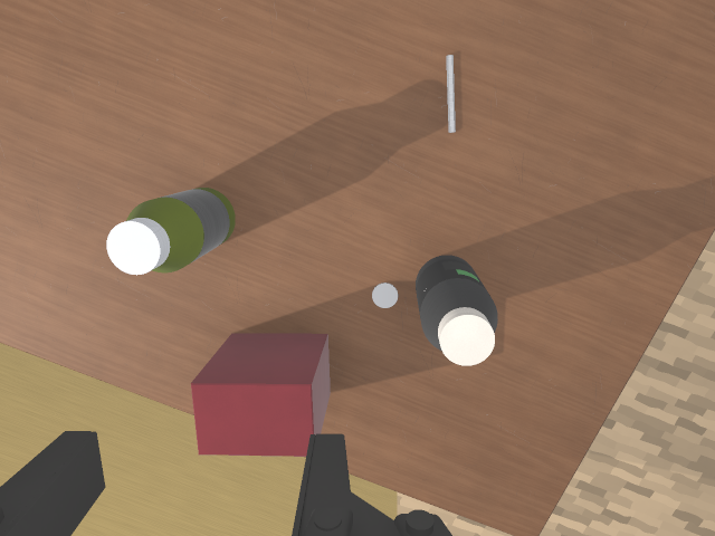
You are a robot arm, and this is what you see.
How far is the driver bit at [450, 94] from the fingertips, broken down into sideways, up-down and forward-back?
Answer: 92 millimetres to the right, then 90 millimetres up, then 278 millimetres forward.
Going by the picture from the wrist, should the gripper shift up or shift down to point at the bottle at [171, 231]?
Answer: Up.
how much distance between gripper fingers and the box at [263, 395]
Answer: 216 millimetres.
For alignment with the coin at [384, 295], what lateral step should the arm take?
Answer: 49 millimetres to the right.
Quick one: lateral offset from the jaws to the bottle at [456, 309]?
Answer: 86 millimetres to the right.
